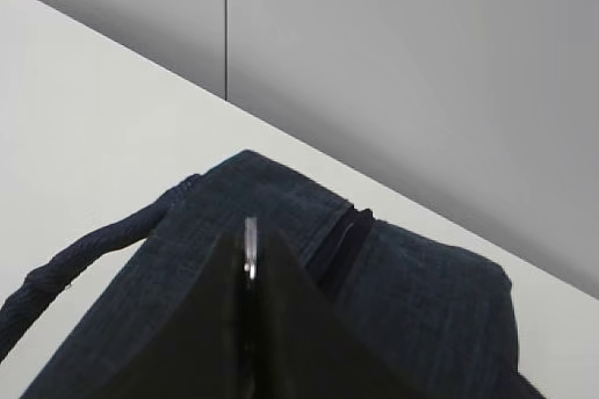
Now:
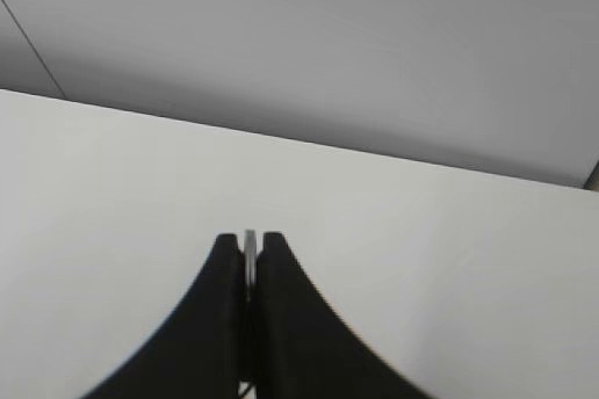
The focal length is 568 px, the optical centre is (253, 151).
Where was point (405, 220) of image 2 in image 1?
[520, 303]
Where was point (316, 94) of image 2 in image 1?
[463, 174]
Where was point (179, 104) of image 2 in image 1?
[329, 145]
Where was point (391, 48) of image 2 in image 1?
[556, 154]
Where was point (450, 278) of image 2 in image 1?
[551, 363]
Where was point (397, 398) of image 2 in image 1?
on the gripper
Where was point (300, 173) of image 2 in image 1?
[432, 232]
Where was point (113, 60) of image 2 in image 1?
[291, 91]
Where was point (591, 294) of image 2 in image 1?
out of view
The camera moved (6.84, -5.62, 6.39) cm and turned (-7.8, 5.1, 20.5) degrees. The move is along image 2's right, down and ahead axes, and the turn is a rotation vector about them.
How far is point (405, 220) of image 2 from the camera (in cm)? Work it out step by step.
Match in image 1: (520, 303)
Lens distortion: small
With the camera's turn undone = (520, 303) rotated by (7.8, -5.1, -20.5) degrees = (479, 132)
Shift in y = 132 − 220 = -88 px
Pixels from centre = 132 − 151 = -19 px
Depth = (focal length × move down − pixels from centre × move ahead) ÷ shift = (568 × (-5.62) − (-19) × 6.39) ÷ (-88) = (-3192.16 − (-121.41)) ÷ (-88) = -3070.75 ÷ (-88) = 34.9 cm
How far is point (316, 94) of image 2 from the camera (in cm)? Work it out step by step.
Match in image 1: (463, 174)
Lens distortion: small
With the camera's turn undone = (463, 174) rotated by (7.8, -5.1, -20.5) degrees = (392, 33)
Shift in x = 392 − 316 = 76 px
Pixels from centre = 392 − 253 = 139 px
Depth = (focal length × move right − pixels from centre × move ahead) ÷ shift = (568 × 6.84 − 139 × 6.39) ÷ 76 = (3885.12 − 888.21) ÷ 76 = 2996.91 ÷ 76 = 39.4 cm
